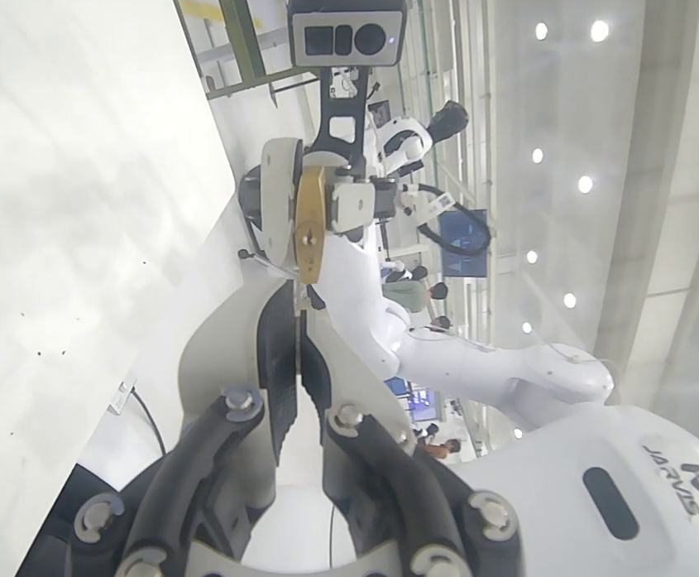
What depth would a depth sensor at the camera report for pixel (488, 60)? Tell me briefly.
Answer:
Along the camera's viewing axis, pixel (488, 60) is 17.1ft out.
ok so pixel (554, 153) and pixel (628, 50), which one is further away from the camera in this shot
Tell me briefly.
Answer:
Of pixel (554, 153) and pixel (628, 50), the one with the larger depth is pixel (554, 153).
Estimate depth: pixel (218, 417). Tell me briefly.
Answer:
The camera sees pixel (218, 417) at a depth of 0.3ft.
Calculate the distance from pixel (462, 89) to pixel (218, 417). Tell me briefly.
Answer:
A string stretched from pixel (462, 89) to pixel (218, 417) would measure 20.1ft.
